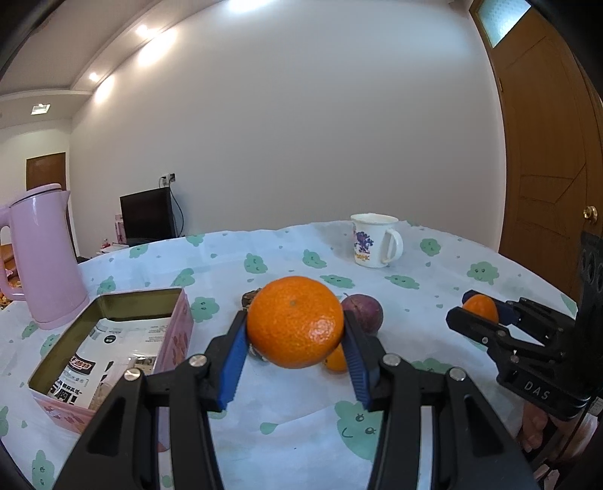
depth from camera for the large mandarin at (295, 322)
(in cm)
9.5
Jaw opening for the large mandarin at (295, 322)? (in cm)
4.5
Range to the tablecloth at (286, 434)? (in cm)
13.3
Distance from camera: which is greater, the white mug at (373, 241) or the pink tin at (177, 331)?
white mug
